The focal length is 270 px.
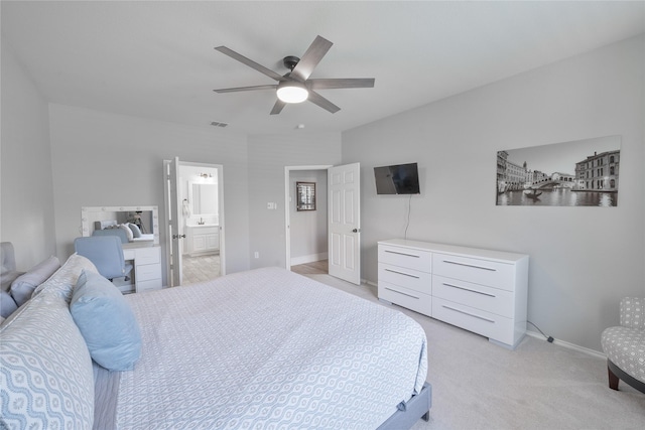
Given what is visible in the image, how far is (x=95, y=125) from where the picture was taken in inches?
138

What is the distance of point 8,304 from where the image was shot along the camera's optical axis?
1182 millimetres

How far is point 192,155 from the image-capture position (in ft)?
13.9

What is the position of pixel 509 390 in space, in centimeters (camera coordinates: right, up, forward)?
(133, -125, 189)

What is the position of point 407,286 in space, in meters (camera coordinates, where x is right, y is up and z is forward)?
(1.02, -0.86, 3.19)

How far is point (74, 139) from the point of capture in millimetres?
3391

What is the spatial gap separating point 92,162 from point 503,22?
4.67 metres

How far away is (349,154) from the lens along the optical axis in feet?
14.9

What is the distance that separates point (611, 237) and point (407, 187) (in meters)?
1.93

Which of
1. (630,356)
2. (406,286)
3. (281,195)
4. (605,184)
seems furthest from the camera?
(281,195)

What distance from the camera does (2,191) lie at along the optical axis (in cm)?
181

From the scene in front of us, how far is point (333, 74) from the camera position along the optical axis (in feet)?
8.22

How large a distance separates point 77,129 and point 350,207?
383 centimetres

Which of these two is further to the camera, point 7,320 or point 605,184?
point 605,184

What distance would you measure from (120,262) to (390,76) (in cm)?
360

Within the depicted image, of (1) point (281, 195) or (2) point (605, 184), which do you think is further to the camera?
(1) point (281, 195)

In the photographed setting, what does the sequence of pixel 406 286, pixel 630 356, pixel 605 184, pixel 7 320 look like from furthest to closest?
pixel 406 286 > pixel 605 184 > pixel 630 356 > pixel 7 320

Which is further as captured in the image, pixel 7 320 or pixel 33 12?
pixel 33 12

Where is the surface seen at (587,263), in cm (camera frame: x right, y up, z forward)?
(230, -42, 230)

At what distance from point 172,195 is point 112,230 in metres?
0.92

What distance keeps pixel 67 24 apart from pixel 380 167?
3359 mm

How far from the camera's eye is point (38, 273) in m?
1.45

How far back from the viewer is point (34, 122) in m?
2.66
